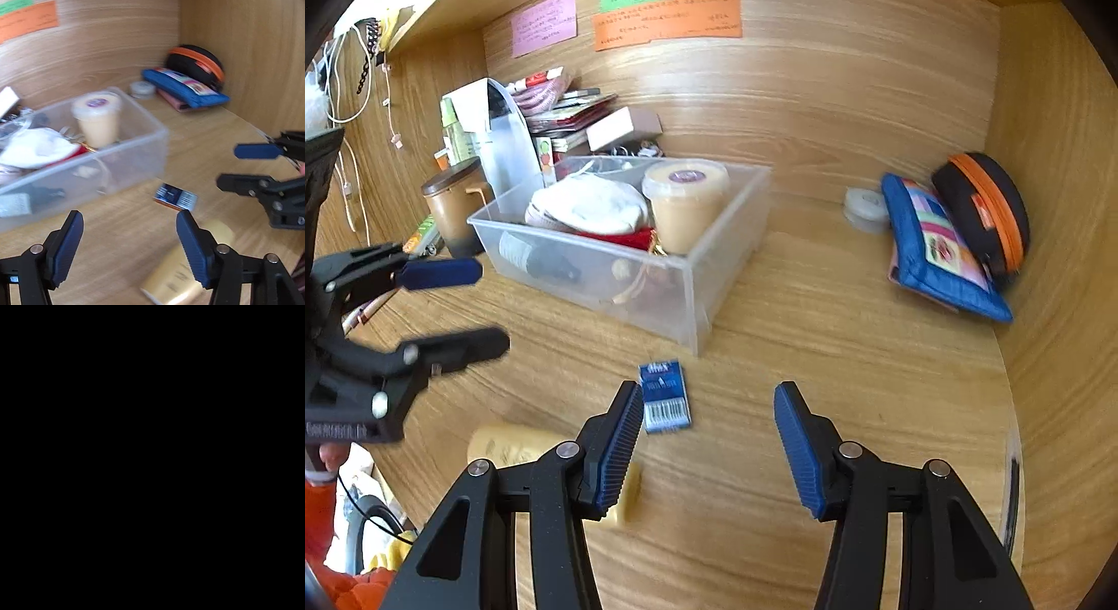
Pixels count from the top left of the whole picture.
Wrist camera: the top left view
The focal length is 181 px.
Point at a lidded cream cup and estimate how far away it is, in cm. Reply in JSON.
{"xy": [98, 118], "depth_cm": 21.9}
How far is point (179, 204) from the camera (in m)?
0.20
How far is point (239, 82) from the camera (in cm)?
31.6
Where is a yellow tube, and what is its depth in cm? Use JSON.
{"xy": [177, 277], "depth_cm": 12.8}
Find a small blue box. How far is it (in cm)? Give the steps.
Location: (175, 197)
Edge pixels: (156, 191), (195, 205)
Span in the image = √((195 − 156)² + (205 − 191)²) = 41 px
Real span ≈ 5.0 cm
Distance from the camera = focal length × real span ÷ span in the image = 181 × 5.0 ÷ 41 = 22.1 cm
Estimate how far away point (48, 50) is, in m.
0.29
